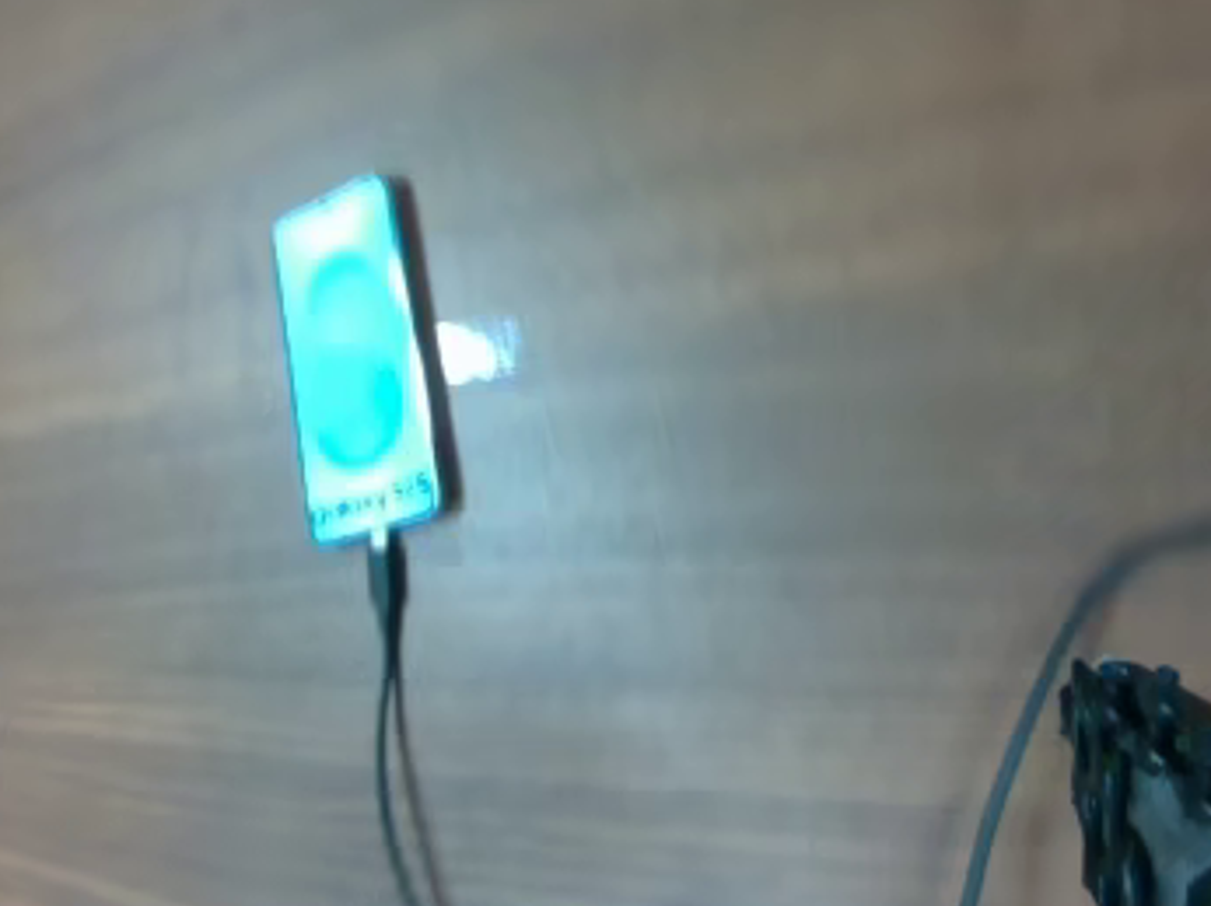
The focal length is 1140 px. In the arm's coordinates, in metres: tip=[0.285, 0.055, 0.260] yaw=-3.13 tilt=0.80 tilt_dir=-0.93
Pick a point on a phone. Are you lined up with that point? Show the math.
Phone: at (351, 306)
Spot straight below the gripper: (1031, 582)
Offset right in the picture ≈ -0.255 m
Offset up in the picture ≈ 0.105 m
Picture right, in the arm's axes = (cos(yaw), sin(yaw)) = (cos(-3.13), sin(-3.13)) = (-1.000, -0.012)
Picture up, in the arm's axes = (-sin(yaw), cos(yaw)) = (0.012, -1.000)
Move = offset right × picture right + offset up × picture up = -0.255 × (-1.000, -0.012) + 0.105 × (0.012, -1.000) = (0.256, -0.102) m
Target = tip + move = (0.285, 0.055) + (0.256, -0.102) = (0.541, -0.047) m
Length of the move = √(0.256² + (-0.102)²) = 0.276 m
Lined up (within 0.02 m)? 0.276 ≥ 0.02, so no
